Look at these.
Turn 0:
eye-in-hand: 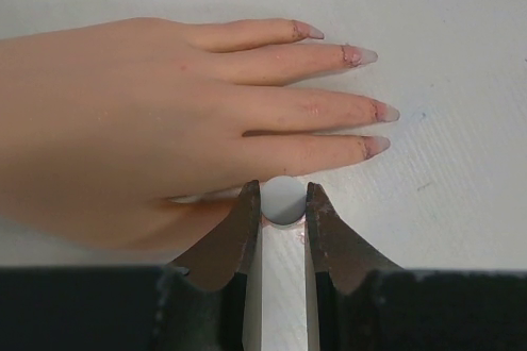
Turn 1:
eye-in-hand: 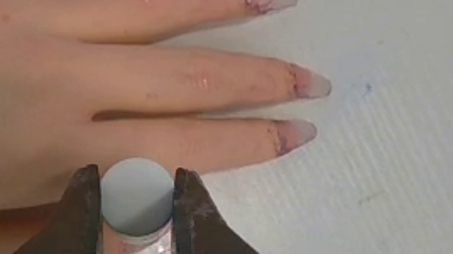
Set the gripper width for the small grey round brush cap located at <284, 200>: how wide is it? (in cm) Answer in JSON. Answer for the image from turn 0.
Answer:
{"result_cm": 1.3}
